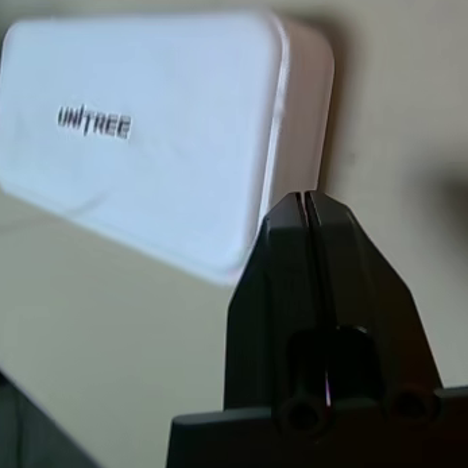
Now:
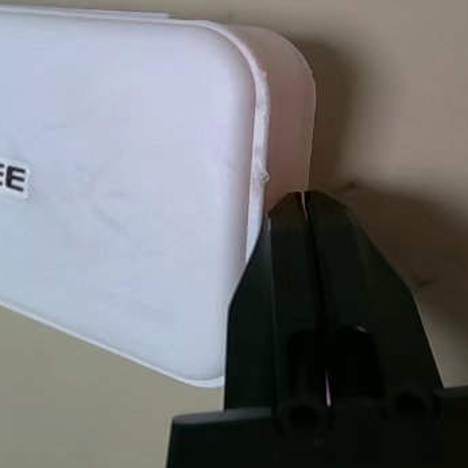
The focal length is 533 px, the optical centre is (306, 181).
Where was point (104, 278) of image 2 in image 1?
[163, 165]
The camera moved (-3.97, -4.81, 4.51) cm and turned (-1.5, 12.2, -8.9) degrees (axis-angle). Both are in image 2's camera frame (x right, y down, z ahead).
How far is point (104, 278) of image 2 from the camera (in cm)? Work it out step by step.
Same point in image 1: (163, 165)
Lens distortion: small
Corrected for the turn = (163, 165) rotated by (1.5, -12.2, 8.9) degrees = (38, 116)
Parallax in y = 116 - 278 = -162 px
Pixels from centre = 116 - 181 = -65 px
Depth = (focal length · move down - pixels from centre · move ahead) / parallax = (533 · (-4.81) - (-65) · 4.51) / (-162) = (-2563.73 - (-293.15)) / (-162) = -2270.58 / (-162) = 14.0 cm
